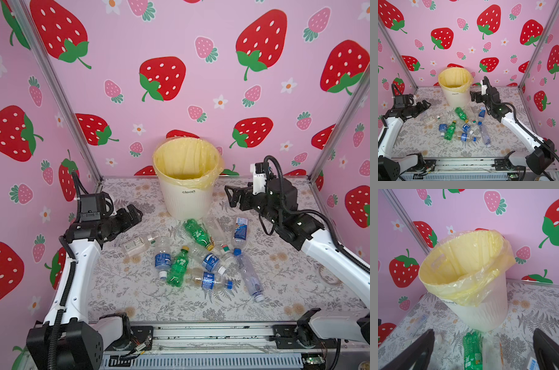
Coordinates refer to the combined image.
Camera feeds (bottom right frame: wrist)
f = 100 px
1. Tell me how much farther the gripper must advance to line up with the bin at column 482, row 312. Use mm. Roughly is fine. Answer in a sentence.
Looking down the gripper's axis, the fingertips are behind the bin at column 482, row 312 by 171 millimetres.
